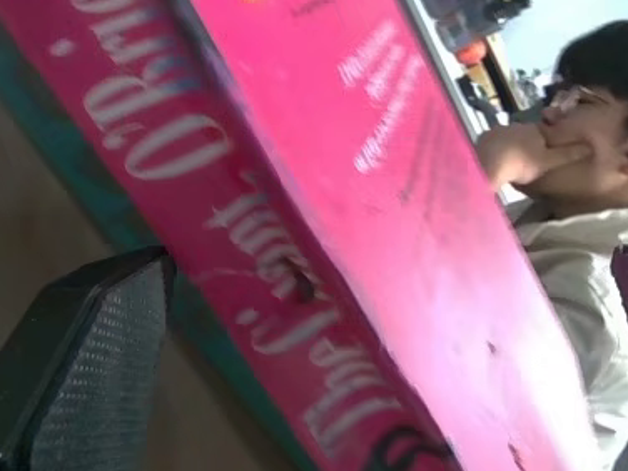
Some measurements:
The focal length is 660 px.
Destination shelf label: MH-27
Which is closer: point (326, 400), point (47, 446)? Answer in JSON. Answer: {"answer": "point (47, 446)"}
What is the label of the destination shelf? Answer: The destination shelf label is MH-27.
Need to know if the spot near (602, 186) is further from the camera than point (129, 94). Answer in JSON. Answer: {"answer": true}
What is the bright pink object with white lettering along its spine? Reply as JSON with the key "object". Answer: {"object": "book"}
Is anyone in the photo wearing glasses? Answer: Yes, someone in the photo is wearing glasses.
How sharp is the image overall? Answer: Rather blurry and soft
